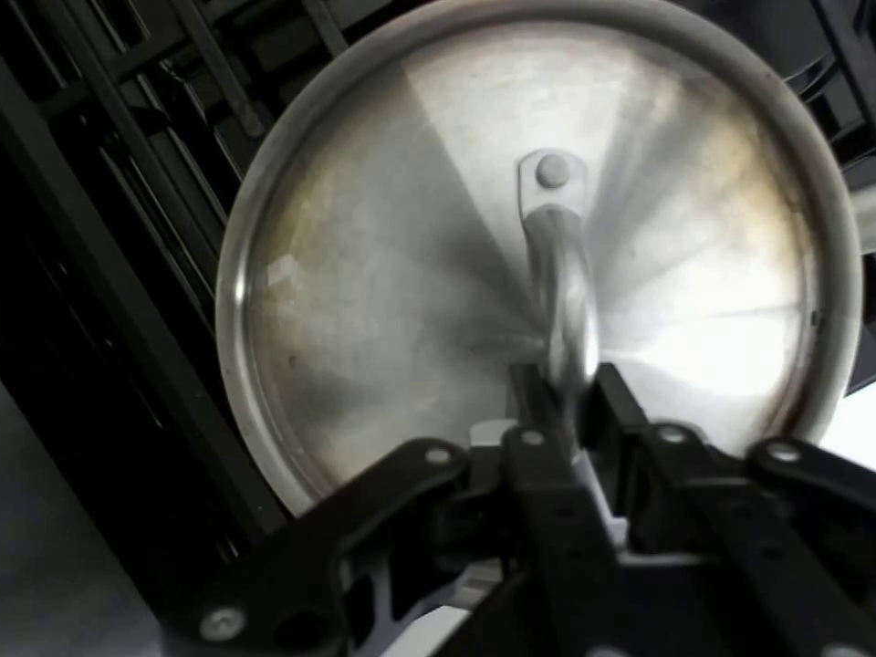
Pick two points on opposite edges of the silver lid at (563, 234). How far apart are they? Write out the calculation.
Real size ≈ 17.9 cm
Endpoints: (220, 279), (844, 198)
Apparent size = √((844 − 220)² + (279 − 198)²) = 629 px
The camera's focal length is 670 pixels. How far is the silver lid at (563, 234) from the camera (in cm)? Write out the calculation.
Distance = focal length × real size / apparent size = 670 × 17.9 / 629 = 19.1 cm
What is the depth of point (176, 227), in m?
0.309
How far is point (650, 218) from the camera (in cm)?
18.5
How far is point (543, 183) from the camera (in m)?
0.182
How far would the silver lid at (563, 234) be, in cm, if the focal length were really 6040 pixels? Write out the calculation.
Distance = focal length × real size / apparent size = 6040 × 17.9 / 629 = 171.9 cm
